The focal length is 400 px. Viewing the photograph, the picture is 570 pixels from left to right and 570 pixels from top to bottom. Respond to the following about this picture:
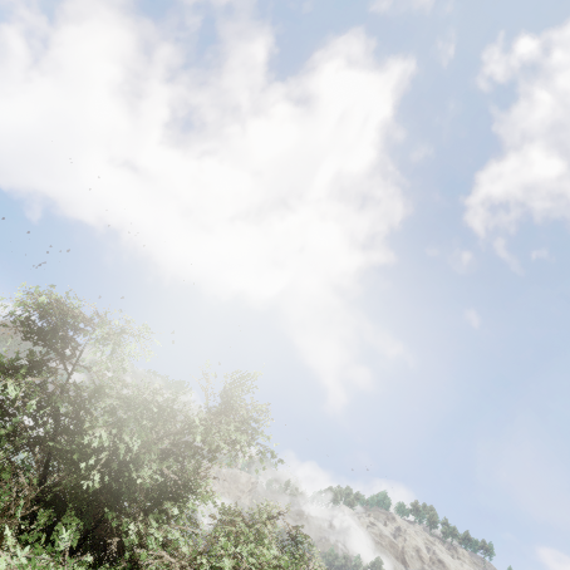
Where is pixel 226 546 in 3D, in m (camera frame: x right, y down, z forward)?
(-0.59, 2.55, 4.06)

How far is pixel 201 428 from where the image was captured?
4.28m

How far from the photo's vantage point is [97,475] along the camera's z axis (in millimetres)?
3778

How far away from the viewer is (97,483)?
3938 mm

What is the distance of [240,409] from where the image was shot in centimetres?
530

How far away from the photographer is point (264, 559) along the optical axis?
4.18 m

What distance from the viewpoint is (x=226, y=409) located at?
4693mm

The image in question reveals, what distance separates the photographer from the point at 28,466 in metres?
4.02

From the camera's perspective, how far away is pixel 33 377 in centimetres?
417

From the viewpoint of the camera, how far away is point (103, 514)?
4527 mm
